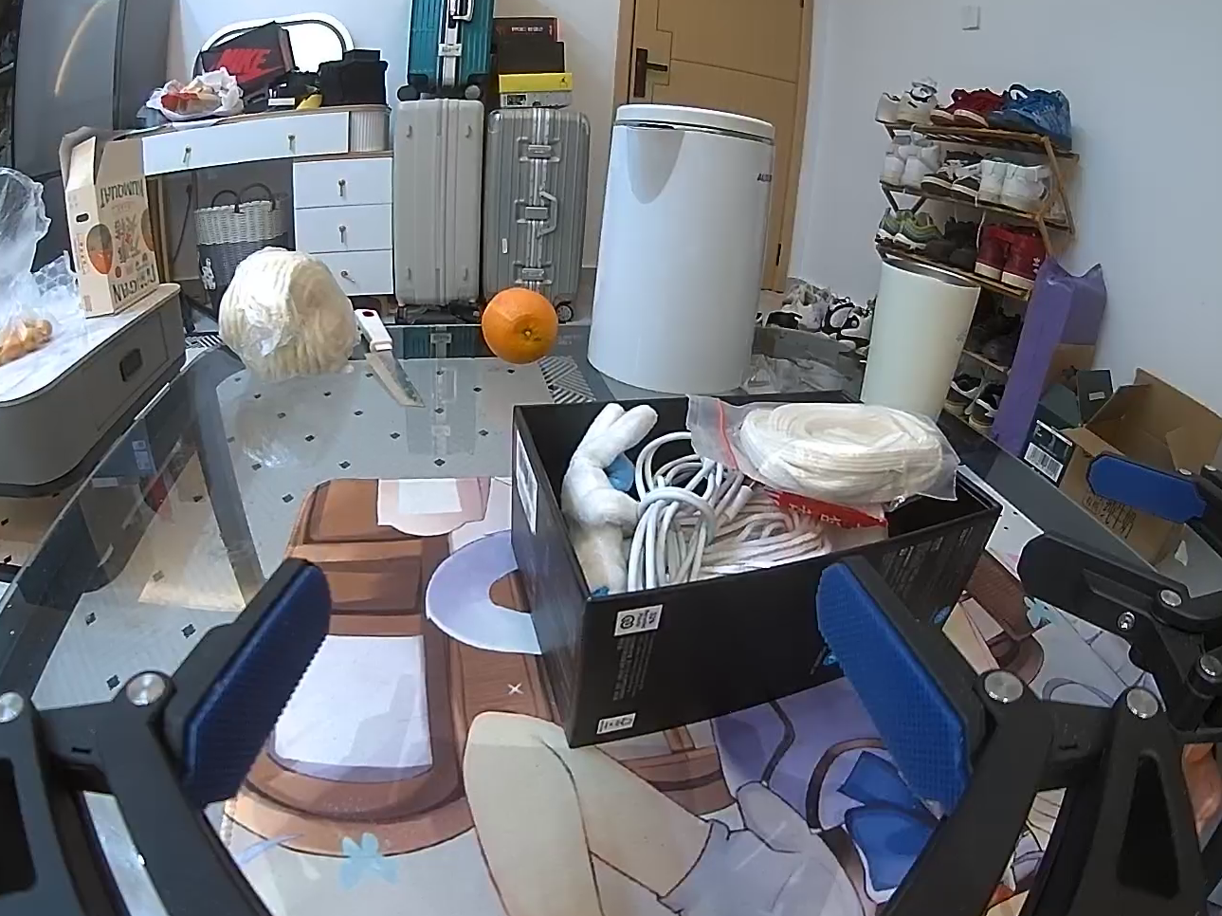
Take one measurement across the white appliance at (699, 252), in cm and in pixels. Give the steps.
Physical span ≈ 13.3 cm
Opposite edges: (600, 241), (762, 259)
Span in the image = √((762 − 600)² + (259 − 241)²) = 163 px
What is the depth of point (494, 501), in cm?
30.5
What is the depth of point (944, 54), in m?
1.501
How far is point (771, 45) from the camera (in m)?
2.201
